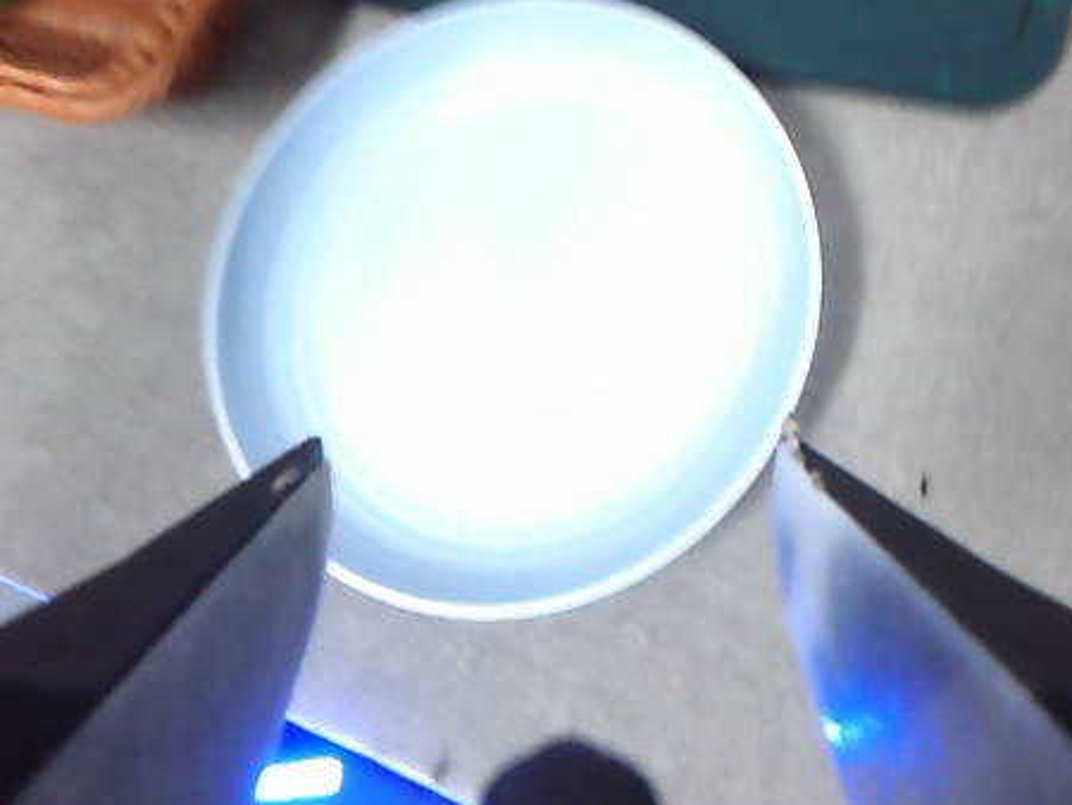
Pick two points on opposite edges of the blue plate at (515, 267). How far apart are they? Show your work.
Physical size ≈ 19.9 cm
Edge pixels: (316, 80), (717, 521)
Size in pixels = √((717 - 316)² + (521 - 80)²) = 596 px
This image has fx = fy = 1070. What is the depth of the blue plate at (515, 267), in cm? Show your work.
Depth = focal length · physical size / size in pixels = 1070 · 19.9 / 596 = 35.7 cm
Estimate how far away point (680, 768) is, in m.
0.302
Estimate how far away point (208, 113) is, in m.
0.412
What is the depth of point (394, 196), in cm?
38.0
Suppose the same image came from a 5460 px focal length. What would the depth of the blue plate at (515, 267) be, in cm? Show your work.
Depth = focal length · physical size / size in pixels = 5460 · 19.9 / 596 = 182.3 cm
